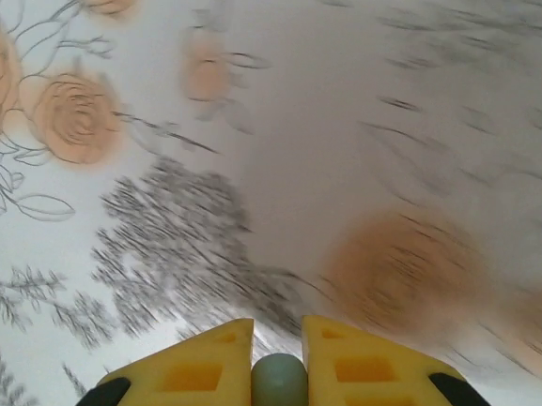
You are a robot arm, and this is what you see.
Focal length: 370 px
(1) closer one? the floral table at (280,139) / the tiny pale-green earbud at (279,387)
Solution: The tiny pale-green earbud
